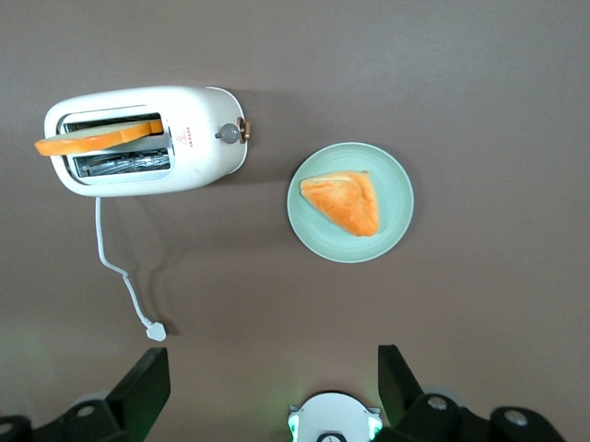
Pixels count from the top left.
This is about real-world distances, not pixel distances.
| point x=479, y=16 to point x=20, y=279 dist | 0.935 m |
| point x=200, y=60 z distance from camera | 0.548 m |
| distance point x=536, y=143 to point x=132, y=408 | 0.612 m |
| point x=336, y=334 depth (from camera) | 0.667 m |
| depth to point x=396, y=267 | 0.613 m |
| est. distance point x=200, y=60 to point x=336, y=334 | 0.528 m |
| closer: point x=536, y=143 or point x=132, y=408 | Point x=132, y=408 |
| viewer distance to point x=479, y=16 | 0.489 m |
